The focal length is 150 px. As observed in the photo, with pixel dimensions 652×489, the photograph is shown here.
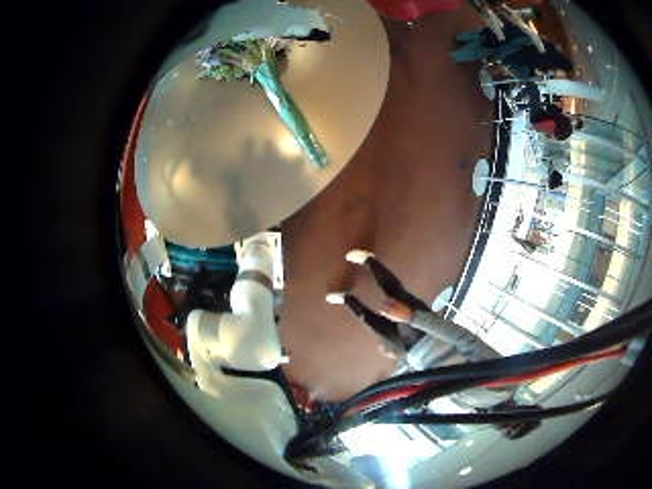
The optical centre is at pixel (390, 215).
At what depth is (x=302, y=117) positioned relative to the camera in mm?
244

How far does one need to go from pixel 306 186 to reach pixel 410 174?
123.6cm

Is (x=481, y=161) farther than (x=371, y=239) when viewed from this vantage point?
Yes

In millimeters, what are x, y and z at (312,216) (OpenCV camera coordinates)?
(-582, 12, 1054)

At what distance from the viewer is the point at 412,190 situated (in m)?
1.508

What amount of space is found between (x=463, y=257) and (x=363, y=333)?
2033 millimetres

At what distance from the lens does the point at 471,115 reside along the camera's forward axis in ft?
5.759

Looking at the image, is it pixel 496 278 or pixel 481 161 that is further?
pixel 496 278

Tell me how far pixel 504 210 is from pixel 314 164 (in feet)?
10.090

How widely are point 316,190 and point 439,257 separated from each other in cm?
205.0

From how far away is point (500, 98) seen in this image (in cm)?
190.9

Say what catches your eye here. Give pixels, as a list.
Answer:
- bouquet (278,90)

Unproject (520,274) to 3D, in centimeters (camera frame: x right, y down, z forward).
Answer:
(302.7, 137.6, 274.6)

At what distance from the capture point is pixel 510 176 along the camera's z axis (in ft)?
7.123

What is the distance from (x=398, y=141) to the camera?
1282 mm

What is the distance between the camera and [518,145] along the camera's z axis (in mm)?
1950

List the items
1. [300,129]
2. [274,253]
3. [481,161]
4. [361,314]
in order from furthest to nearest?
[481,161] → [361,314] → [274,253] → [300,129]

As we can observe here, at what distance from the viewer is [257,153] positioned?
0.238 m
